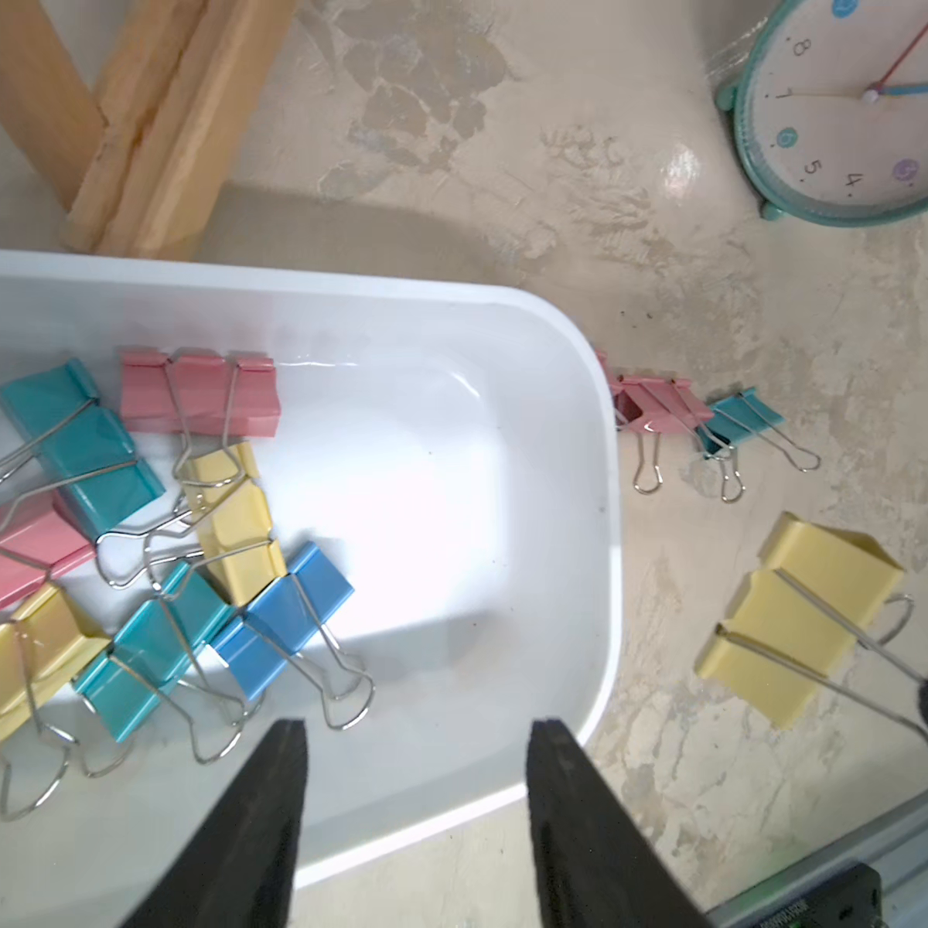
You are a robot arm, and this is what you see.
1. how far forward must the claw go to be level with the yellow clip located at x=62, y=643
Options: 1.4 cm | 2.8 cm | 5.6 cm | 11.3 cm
5.6 cm
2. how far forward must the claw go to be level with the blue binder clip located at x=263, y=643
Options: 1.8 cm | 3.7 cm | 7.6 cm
7.6 cm
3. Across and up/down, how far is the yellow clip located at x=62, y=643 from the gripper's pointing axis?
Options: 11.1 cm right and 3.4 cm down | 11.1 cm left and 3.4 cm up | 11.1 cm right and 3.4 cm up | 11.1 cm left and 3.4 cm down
11.1 cm left and 3.4 cm down
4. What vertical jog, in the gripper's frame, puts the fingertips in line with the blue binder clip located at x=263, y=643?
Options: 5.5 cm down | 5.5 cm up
5.5 cm down
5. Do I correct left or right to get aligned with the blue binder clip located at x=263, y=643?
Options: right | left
left
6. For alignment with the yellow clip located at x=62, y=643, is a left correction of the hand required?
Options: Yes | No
Yes
